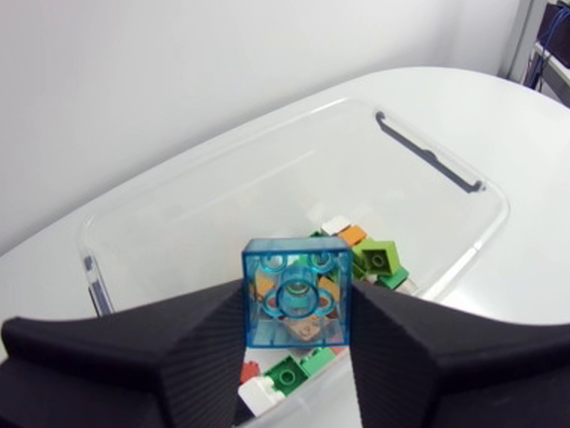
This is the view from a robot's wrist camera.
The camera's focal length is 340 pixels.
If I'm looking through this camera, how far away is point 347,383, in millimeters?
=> Estimated at 305 millimeters.
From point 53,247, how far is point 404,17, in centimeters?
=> Roughly 84.7 centimeters in a straight line.
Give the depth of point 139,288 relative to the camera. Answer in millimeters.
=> Point 139,288 sits about 272 millimeters away.
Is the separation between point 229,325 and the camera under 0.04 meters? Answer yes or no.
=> no
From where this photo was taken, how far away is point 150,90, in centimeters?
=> The camera is 44.0 centimeters from point 150,90.
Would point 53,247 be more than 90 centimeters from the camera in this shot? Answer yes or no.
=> no
